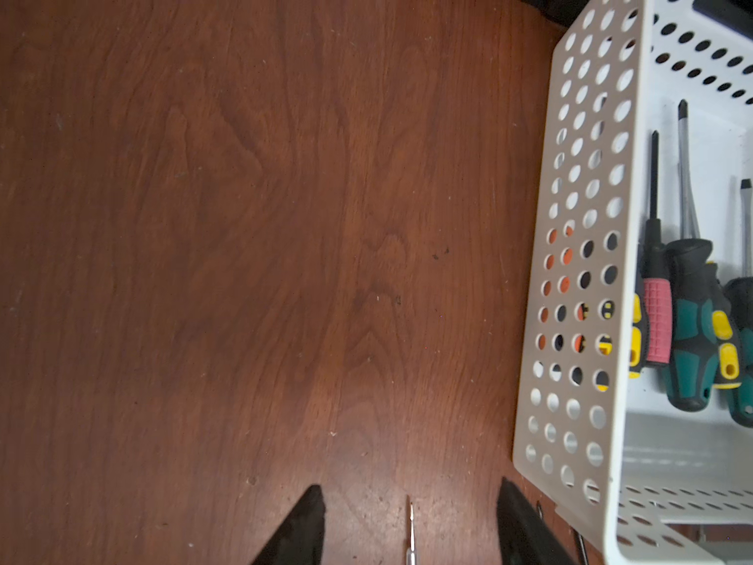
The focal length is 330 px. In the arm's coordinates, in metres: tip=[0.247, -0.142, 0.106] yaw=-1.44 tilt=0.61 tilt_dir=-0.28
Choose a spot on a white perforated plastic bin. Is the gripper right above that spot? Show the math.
White perforated plastic bin: at (637, 465)
Where the gripper would land: (364, 418)
Error right in the image ≈ 0.188 m
Error up in the image ≈ -0.042 m
Image right, in the arm's axes = (cos(yaw), sin(yaw)) = (cos(-1.44), sin(-1.44)) = (0.130, -0.991)
Image up, in the arm's axes = (-sin(yaw), cos(yaw)) = (0.991, 0.130)
Move = error right × image right + error up × image up = 0.188 × (0.130, -0.991) + (-0.042) × (0.991, 0.130) = (-0.017, -0.192) m
Target = tip + move = (0.247, -0.142) + (-0.017, -0.192) = (0.230, -0.334) m
Length of the move = √((-0.017)² + (-0.192)²) = 0.193 m
Lined up (within 0.02 m)? 0.193 ≥ 0.02, so no
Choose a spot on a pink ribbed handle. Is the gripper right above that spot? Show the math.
Pink ribbed handle: at (657, 285)
Where the gripper would land: (364, 418)
Error right in the image ≈ 0.192 m
Error up in the image ≈ 0.073 m
Image right, in the arm's axes = (cos(yaw), sin(yaw)) = (cos(-1.44), sin(-1.44)) = (0.130, -0.991)
Image up, in the arm's axes = (-sin(yaw), cos(yaw)) = (0.991, 0.130)
Move = error right × image right + error up × image up = 0.192 × (0.130, -0.991) + 0.073 × (0.991, 0.130) = (0.097, -0.181) m
Target = tip + move = (0.247, -0.142) + (0.097, -0.181) = (0.344, -0.323) m
Length of the move = √(0.097² + (-0.181)²) = 0.205 m
Lined up (within 0.02 m)? 0.205 ≥ 0.02, so no
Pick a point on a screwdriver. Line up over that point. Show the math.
Screwdriver: at (749, 289)
Where the gripper would land: (364, 418)
Error right in the image ≈ 0.275 m
Error up in the image ≈ 0.072 m
Image right, in the arm's axes = (cos(yaw), sin(yaw)) = (cos(-1.44), sin(-1.44)) = (0.130, -0.991)
Image up, in the arm's axes = (-sin(yaw), cos(yaw)) = (0.991, 0.130)
Move = error right × image right + error up × image up = 0.275 × (0.130, -0.991) + 0.072 × (0.991, 0.130) = (0.107, -0.263) m
Target = tip + move = (0.247, -0.142) + (0.107, -0.263) = (0.354, -0.405) m
Length of the move = √(0.107² + (-0.263)²) = 0.284 m
Lined up before moving (within 0.02 m)? 0.284 ≥ 0.02, so no
